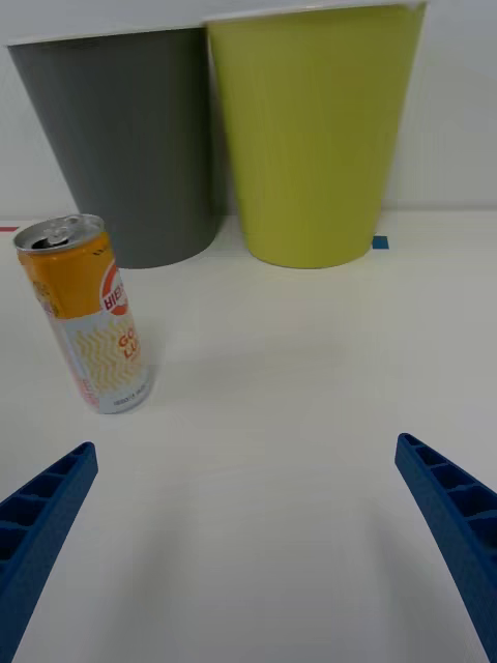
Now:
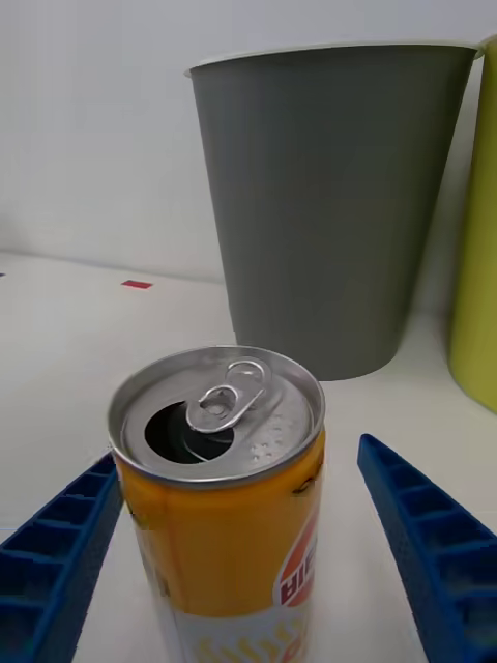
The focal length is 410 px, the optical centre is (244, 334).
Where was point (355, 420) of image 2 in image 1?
[181, 283]
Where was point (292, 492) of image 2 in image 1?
[93, 253]
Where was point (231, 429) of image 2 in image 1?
[67, 239]
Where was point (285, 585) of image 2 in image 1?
[105, 300]
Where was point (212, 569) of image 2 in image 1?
[71, 290]
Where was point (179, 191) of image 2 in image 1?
[22, 140]
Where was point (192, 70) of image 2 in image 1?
[10, 47]
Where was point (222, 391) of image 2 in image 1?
[62, 229]
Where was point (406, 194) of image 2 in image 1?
[180, 128]
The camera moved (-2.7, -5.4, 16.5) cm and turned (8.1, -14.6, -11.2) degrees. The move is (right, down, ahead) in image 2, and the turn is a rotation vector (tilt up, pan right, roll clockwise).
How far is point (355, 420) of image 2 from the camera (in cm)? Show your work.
Same point in image 1: (181, 283)
Lens distortion: small
Corrected for the turn = (181, 283) rotated by (-8.1, 14.6, 11.2) degrees = (291, 340)
Parallax in y = 340 - 420 = -80 px
Pixels from centre = 340 - 334 = 6 px
Depth = (focal length · move down - pixels from centre · move ahead) / parallax = (410 · (-5.4) - 6 · 16.5) / (-80) = (-2214 - 99) / (-80) = -2313 / (-80) = 28.9 cm
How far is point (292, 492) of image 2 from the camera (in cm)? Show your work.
Same point in image 1: (93, 253)
Lens distortion: small
Corrected for the turn = (93, 253) rotated by (-8.1, 14.6, 11.2) degrees = (217, 299)
Parallax in y = 299 - 492 = -193 px
Pixels from centre = 299 - 334 = -35 px
Depth = (focal length · move down - pixels from centre · move ahead) / parallax = (410 · (-5.4) - (-35) · 16.5) / (-193) = (-2214 - (-577.5)) / (-193) = -1636.5 / (-193) = 8.5 cm
